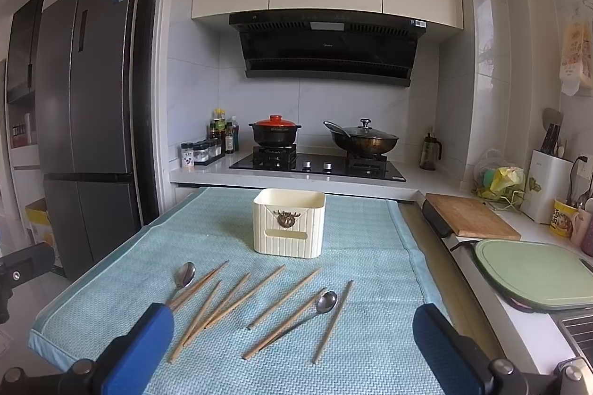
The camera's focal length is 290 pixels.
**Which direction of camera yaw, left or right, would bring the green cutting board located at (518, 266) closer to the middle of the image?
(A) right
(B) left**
A

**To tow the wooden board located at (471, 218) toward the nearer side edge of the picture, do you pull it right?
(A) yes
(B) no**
A

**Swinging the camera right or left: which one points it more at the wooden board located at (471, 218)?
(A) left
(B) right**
B

